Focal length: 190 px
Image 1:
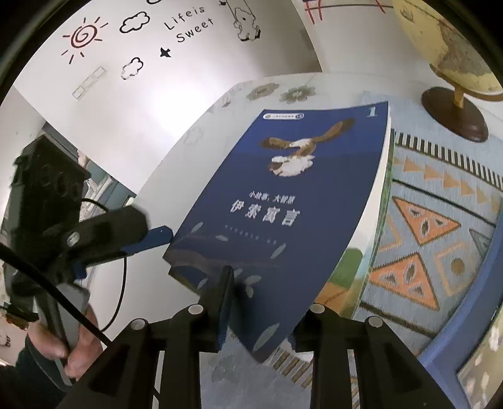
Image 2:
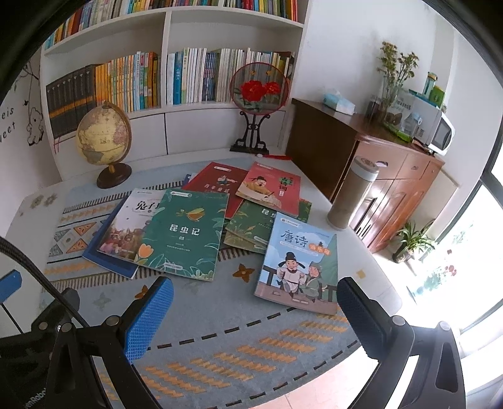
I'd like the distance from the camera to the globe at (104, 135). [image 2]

0.366 metres

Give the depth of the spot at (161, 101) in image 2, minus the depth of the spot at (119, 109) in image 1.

-0.315 metres

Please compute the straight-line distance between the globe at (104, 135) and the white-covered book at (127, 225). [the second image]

0.263 metres

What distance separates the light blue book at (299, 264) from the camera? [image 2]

0.389 metres

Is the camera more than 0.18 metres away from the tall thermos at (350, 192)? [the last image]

Yes

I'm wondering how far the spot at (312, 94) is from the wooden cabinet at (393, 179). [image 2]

0.532 metres

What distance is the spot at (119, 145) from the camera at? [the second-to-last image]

0.933 metres

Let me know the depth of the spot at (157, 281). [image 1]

0.249 metres

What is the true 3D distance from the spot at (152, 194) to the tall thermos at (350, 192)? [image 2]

0.518 metres

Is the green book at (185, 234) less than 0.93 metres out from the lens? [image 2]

Yes

